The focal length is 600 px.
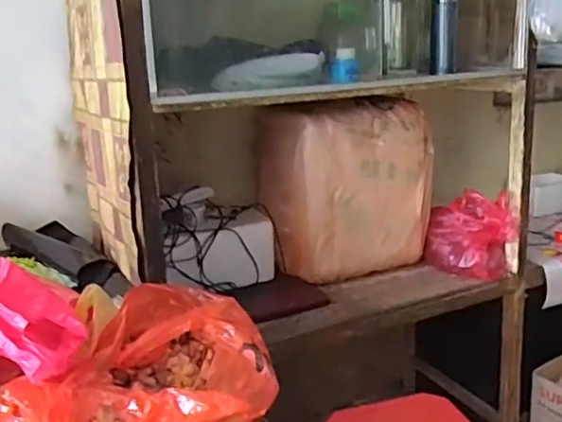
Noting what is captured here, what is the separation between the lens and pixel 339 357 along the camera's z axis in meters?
2.14

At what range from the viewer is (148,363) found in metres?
0.73

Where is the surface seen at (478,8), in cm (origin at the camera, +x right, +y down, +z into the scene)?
(58.7, -60.4, 178.1)

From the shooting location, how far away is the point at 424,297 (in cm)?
150.2

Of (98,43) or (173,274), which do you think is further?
(173,274)

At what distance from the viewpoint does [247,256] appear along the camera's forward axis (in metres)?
1.57

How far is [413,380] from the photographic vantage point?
2215 millimetres

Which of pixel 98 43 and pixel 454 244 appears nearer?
pixel 98 43

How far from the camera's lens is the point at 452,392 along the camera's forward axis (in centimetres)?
216.3

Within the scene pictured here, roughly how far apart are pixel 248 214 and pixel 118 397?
97.3 centimetres

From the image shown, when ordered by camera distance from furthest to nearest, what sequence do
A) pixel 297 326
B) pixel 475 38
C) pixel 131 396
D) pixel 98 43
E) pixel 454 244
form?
pixel 475 38 → pixel 454 244 → pixel 297 326 → pixel 98 43 → pixel 131 396

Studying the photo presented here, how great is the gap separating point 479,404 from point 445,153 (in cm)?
92.0

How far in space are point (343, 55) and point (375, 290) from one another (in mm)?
611

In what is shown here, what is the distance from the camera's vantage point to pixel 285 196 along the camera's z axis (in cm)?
155.9

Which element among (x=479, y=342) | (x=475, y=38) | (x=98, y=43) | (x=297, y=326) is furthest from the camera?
(x=479, y=342)

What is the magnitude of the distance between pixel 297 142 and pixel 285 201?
16.3 centimetres

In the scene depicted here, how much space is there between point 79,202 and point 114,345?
100.7 cm

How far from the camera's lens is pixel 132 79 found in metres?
1.06

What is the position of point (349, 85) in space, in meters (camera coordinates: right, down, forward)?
(0.145, -0.265, 1.266)

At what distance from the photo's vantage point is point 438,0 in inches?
60.64

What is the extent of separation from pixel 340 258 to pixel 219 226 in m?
0.34

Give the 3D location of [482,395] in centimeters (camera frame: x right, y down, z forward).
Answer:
(72.9, 66.7, 216.7)

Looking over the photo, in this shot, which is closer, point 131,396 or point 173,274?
point 131,396
